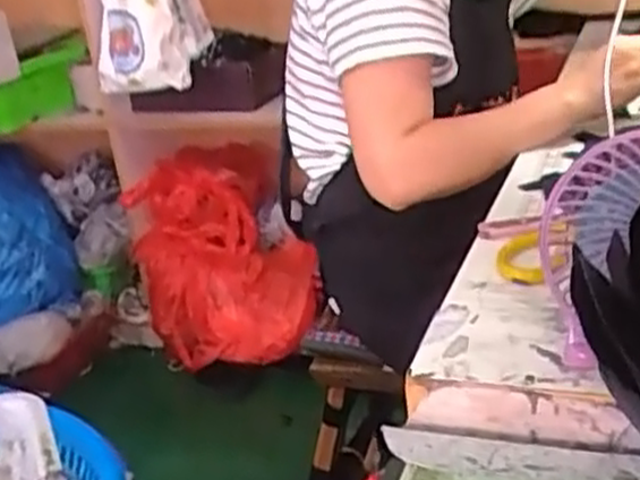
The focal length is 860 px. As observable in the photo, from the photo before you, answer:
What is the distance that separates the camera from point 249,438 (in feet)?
6.327

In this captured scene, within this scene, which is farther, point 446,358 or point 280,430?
point 280,430

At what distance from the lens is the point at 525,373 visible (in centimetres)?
51.4

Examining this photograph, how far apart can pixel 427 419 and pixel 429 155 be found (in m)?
0.418

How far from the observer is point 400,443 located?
0.514 m

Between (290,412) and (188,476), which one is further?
(290,412)

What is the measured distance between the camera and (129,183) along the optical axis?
207.5 centimetres

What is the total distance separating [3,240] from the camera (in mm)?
1975

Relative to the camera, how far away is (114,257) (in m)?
2.173

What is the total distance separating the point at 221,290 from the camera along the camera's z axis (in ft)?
6.530

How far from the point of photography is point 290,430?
6.261 ft

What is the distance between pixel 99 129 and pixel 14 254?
0.353m

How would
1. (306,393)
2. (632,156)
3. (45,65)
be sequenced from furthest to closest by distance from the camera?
1. (45,65)
2. (306,393)
3. (632,156)

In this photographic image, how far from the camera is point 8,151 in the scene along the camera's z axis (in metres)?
2.335

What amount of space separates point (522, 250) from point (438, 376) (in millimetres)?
160

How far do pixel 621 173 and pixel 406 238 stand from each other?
1.468 ft

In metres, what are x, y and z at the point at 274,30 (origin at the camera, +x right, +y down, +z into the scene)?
(-0.103, -0.482, 1.970)

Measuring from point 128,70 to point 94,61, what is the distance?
12.7 centimetres

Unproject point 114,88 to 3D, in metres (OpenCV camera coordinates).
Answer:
(-0.447, -0.331, 1.901)

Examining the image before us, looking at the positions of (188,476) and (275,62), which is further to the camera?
(275,62)

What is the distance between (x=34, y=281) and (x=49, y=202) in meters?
0.240

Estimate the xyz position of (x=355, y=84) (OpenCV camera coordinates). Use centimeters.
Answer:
(3.8, -16.7, 91.4)

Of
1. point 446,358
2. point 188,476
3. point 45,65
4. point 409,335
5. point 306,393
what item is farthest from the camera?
point 45,65
